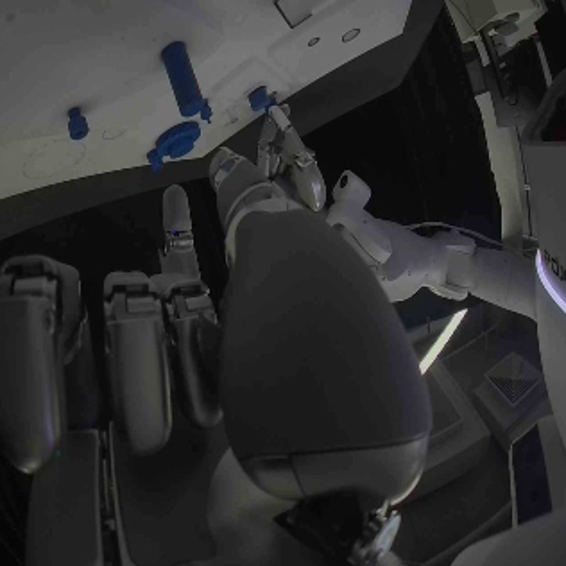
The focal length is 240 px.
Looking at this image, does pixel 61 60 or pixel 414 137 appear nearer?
pixel 61 60

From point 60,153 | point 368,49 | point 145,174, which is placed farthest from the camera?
point 145,174

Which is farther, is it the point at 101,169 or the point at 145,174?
the point at 145,174

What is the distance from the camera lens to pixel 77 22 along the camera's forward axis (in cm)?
5.1

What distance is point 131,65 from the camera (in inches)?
3.84

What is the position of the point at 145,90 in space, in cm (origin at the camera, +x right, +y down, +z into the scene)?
(-9.6, -11.2, 13.1)

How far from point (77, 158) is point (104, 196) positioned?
0.18 m

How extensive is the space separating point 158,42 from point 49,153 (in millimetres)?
134

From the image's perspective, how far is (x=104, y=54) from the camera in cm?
7.7

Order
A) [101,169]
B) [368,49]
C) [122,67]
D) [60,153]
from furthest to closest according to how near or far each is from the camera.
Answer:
[368,49] > [101,169] > [60,153] > [122,67]

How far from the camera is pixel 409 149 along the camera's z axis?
1.25 m

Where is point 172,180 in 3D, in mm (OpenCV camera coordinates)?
(-235, -178, 461)

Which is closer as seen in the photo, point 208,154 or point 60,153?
point 60,153

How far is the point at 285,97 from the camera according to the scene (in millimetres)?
322

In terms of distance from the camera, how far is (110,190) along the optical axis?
310 millimetres

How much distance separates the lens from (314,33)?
0.18 metres

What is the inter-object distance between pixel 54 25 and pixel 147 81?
83 mm

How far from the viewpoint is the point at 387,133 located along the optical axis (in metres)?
1.24

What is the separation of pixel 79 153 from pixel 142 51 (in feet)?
0.44

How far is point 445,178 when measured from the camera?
3.913ft

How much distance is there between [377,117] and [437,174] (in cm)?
44.0

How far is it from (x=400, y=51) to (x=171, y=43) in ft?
1.35

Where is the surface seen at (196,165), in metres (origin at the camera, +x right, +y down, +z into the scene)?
(-0.182, -0.202, 0.465)
